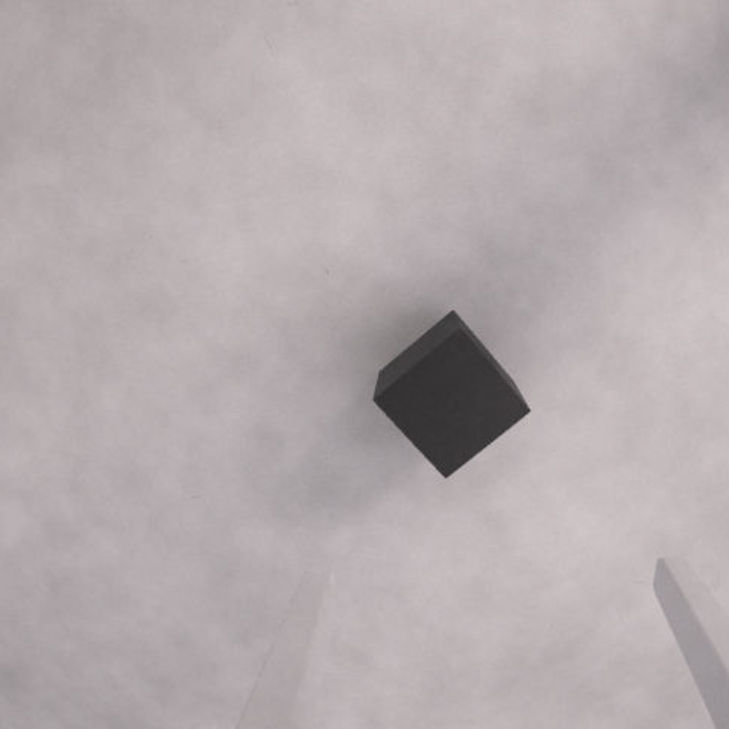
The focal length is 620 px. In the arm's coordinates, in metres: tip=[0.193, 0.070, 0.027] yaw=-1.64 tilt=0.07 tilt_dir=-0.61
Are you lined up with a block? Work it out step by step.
Block: pixel (448, 395)
Where the gripper would land: (461, 416)
Error right in the image ≈ -0.005 m
Error up in the image ≈ 0.008 m
Image right, in the arm's axes = (cos(yaw), sin(yaw)) = (cos(-1.64), sin(-1.64)) = (-0.069, -0.998)
Image up, in the arm's axes = (-sin(yaw), cos(yaw)) = (0.998, -0.069)
Move = error right × image right + error up × image up = -0.005 × (-0.069, -0.998) + 0.008 × (0.998, -0.069) = (0.008, 0.004) m
Goal = tip + move = (0.193, 0.070) + (0.008, 0.004) = (0.201, 0.074) m
Length of the move = √(0.008² + 0.004²) = 0.009 m
Lined up (within 0.02 m)? 0.009 < 0.02, so yes
